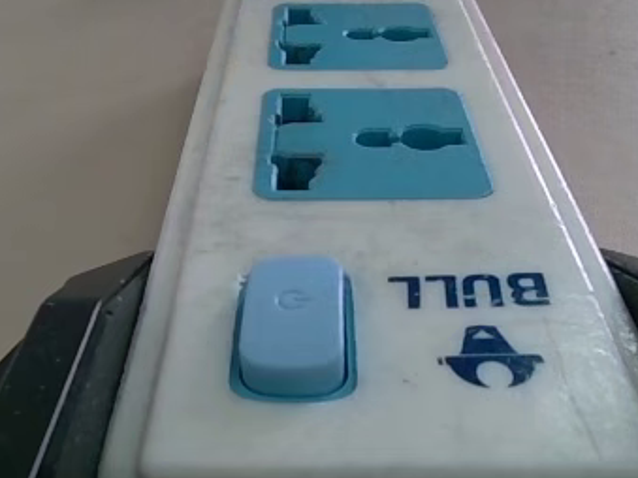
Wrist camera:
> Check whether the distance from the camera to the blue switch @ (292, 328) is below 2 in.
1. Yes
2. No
2. No
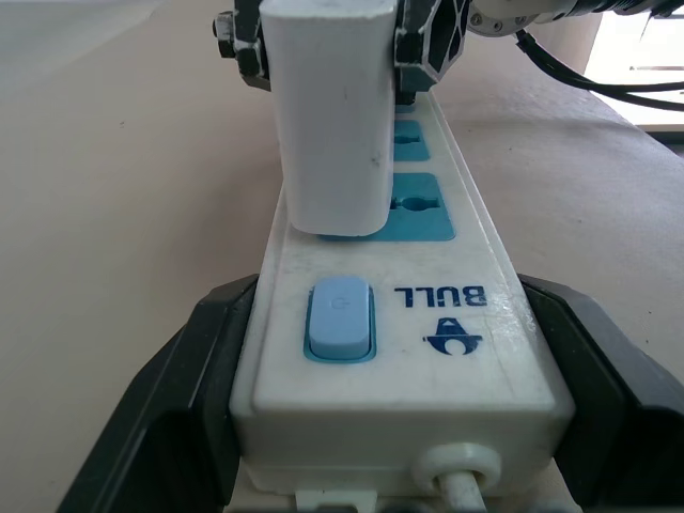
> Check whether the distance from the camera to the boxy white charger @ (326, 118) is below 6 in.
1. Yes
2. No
1. Yes
